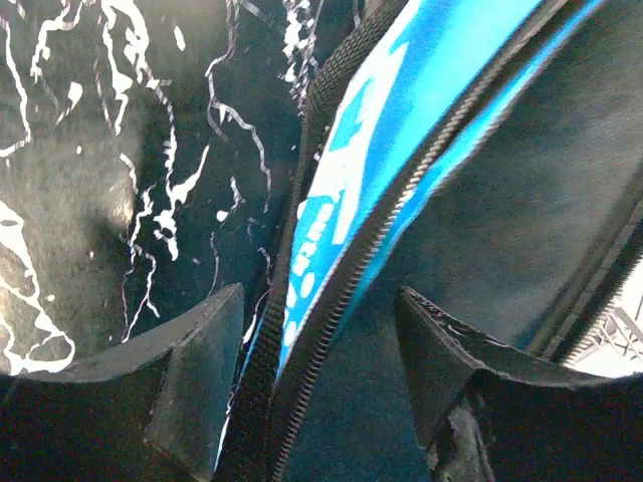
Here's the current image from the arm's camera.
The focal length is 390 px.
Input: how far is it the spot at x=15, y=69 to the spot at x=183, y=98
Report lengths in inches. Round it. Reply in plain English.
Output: Roughly 3 inches in a straight line.
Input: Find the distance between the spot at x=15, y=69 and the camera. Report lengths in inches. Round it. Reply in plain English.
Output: I'd say 7 inches.
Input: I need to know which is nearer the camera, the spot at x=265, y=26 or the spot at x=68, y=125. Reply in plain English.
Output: The nearer one is the spot at x=68, y=125.
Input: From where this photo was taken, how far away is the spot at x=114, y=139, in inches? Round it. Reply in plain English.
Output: Estimated at 8 inches.
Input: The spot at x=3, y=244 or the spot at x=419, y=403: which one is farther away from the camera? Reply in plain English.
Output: I'd go with the spot at x=3, y=244.
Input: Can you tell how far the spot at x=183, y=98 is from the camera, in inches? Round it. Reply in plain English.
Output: Estimated at 8 inches.
